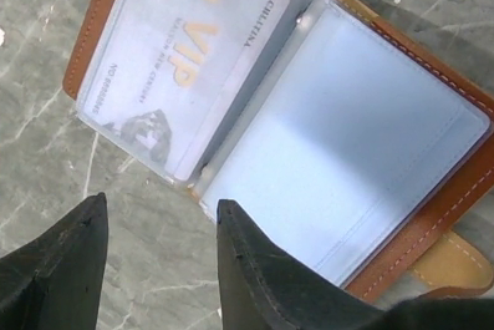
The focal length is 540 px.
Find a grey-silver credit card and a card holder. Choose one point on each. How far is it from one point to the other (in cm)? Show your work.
Grey-silver credit card: at (202, 0), depth: about 18.8 cm
Card holder: at (402, 137), depth: about 16.3 cm
Offset across the image: about 7.6 cm
Depth offset = 18.8 - 16.3 = 2.5 cm
Distance = sqrt(offset across the image^2 + depth offset^2) = sqrt(7.6^2 + 2.5^2) = 8.0 cm
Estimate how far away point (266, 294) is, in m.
0.08
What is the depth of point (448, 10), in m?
0.17
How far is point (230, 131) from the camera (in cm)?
20.2
